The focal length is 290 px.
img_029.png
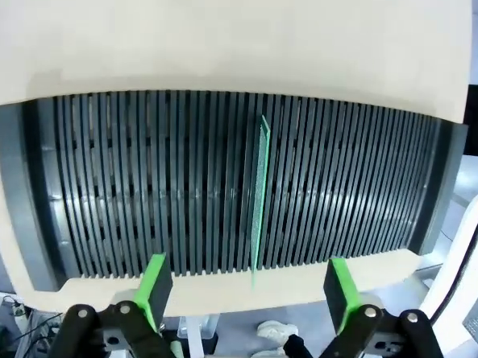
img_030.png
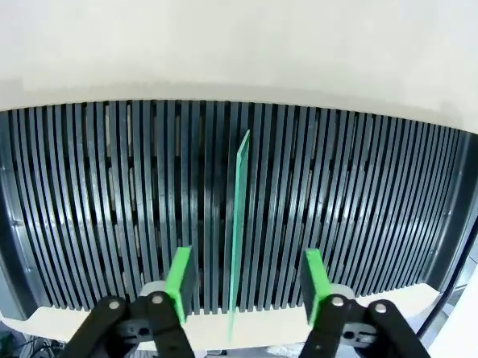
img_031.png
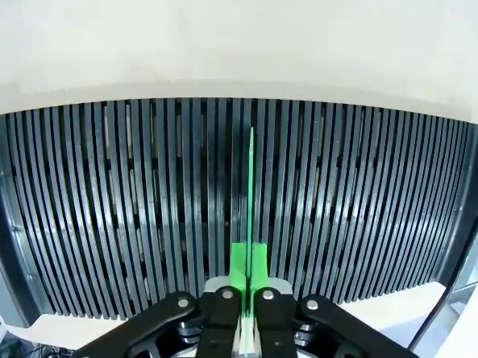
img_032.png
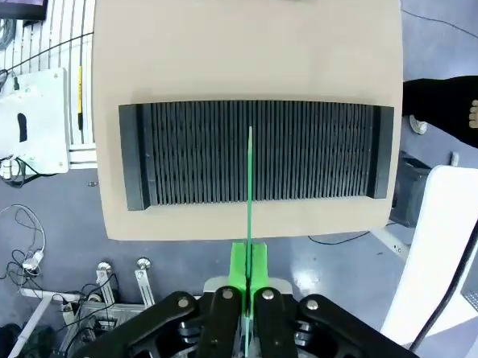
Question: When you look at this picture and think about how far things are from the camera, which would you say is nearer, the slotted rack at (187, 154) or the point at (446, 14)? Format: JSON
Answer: {"estimate": "slotted rack at (187, 154)"}

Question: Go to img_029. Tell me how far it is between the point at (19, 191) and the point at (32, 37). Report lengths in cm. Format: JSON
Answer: {"estimate_cm": 13.5}

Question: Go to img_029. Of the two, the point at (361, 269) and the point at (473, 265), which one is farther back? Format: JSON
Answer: {"estimate": "point at (473, 265)"}

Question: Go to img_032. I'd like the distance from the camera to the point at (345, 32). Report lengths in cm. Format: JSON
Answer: {"estimate_cm": 47.2}

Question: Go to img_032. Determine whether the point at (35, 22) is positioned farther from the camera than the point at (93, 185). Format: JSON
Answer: {"estimate": false}

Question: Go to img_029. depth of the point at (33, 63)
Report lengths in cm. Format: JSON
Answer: {"estimate_cm": 19.4}

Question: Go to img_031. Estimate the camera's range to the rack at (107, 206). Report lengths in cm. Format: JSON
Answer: {"estimate_cm": 18.5}

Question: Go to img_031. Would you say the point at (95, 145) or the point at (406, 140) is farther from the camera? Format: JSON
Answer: {"estimate": "point at (406, 140)"}

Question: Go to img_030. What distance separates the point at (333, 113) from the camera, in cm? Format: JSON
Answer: {"estimate_cm": 19.8}

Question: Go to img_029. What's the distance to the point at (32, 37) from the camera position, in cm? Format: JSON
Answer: {"estimate_cm": 18.5}

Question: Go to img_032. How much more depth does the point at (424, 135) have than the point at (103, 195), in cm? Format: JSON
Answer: {"estimate_cm": 100.7}

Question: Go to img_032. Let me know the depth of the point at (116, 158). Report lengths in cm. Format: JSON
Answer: {"estimate_cm": 48.6}

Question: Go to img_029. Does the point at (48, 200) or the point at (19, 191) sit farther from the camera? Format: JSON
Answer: {"estimate": "point at (48, 200)"}

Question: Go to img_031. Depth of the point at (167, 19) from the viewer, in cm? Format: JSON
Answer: {"estimate_cm": 17.1}

